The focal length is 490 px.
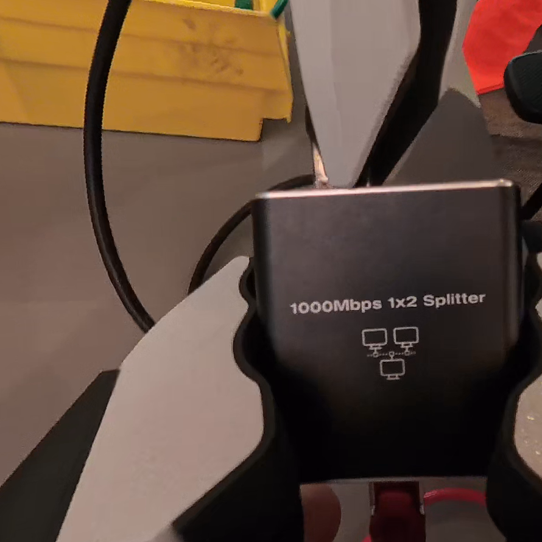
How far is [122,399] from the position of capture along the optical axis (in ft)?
0.29

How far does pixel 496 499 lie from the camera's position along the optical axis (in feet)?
0.21

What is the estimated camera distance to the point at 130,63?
0.996 ft

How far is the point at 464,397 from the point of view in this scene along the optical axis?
8.6cm

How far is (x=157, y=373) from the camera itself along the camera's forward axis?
0.09 m

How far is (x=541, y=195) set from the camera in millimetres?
798

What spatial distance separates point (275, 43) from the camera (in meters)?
0.28

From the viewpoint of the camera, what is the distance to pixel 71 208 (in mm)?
324

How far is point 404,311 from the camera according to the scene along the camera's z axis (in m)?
0.09
